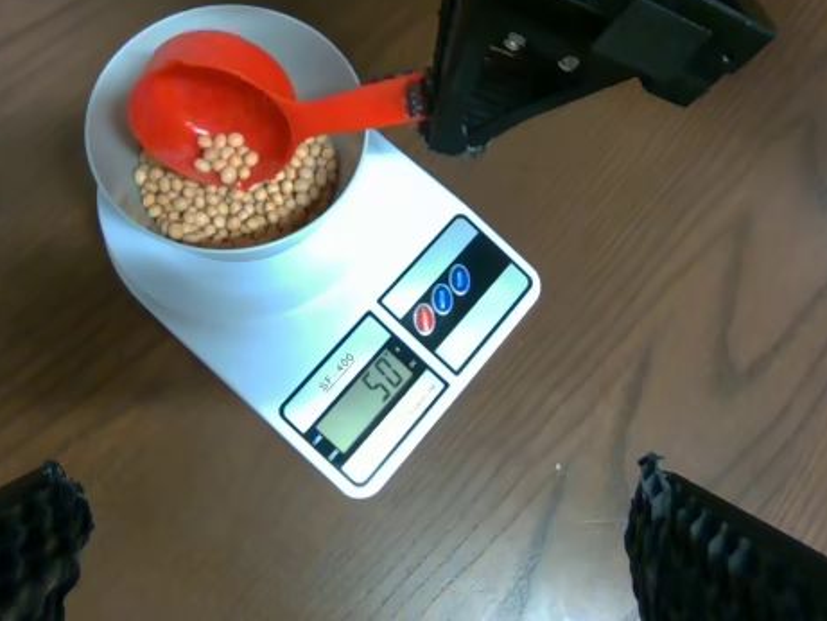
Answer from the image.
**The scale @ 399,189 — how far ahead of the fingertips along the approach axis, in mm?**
Roughly 234mm ahead of the tips.

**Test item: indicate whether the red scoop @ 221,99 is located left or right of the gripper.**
The answer is left.

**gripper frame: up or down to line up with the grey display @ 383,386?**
Shift down.

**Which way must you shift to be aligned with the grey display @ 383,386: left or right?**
Right, judging by the image.

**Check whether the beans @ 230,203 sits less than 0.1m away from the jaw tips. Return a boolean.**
False

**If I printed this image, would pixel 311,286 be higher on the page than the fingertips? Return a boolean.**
True.

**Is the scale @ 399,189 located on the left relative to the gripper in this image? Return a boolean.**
False

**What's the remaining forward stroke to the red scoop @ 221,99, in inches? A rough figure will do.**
I'd say 7in.

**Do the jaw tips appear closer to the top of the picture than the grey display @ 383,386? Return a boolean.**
False.

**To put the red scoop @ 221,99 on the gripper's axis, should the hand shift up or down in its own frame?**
Shift up.

